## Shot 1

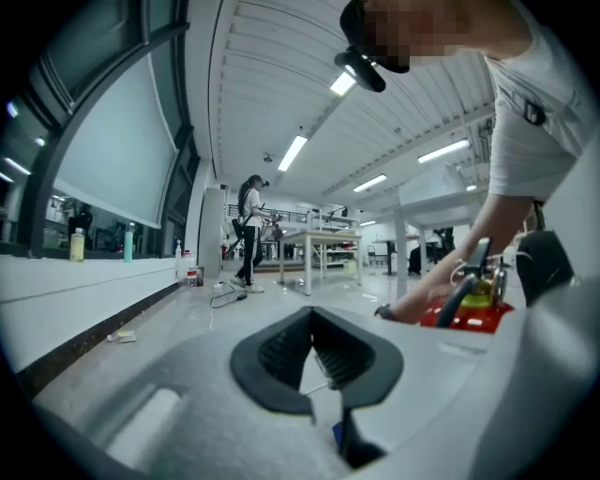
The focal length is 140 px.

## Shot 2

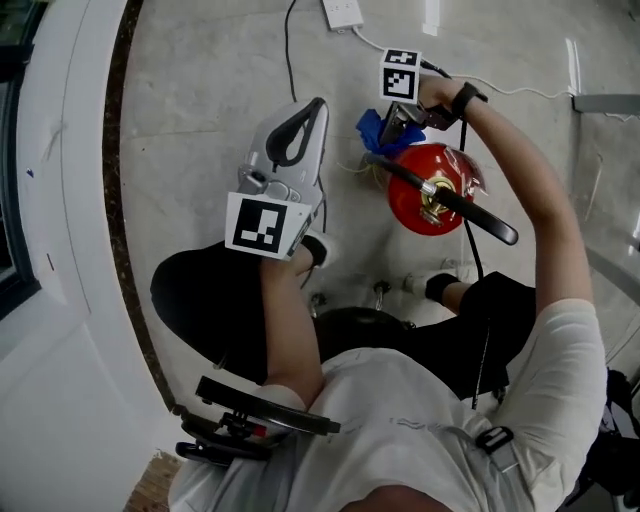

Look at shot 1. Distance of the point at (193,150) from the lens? 2.0 m
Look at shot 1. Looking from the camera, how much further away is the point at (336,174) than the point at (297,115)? 1.8 m
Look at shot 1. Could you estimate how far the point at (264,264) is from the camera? 3.5 m
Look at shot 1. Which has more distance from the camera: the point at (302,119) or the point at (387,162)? The point at (387,162)
